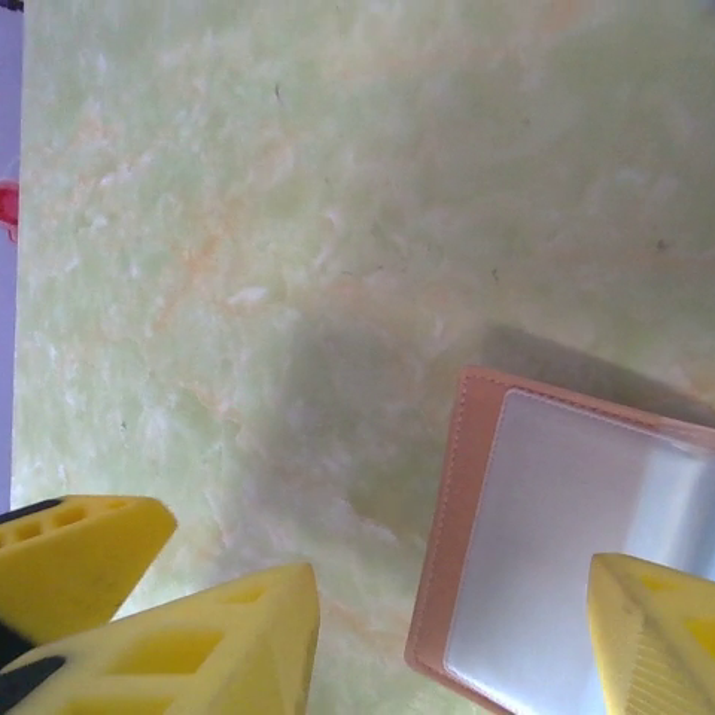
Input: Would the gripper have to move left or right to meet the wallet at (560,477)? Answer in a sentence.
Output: The lateral correction needed for the wallet at (560,477) is to the right.
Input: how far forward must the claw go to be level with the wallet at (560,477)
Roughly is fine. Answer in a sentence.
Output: The axial distance from the jaws to the wallet at (560,477) is 8 centimeters.
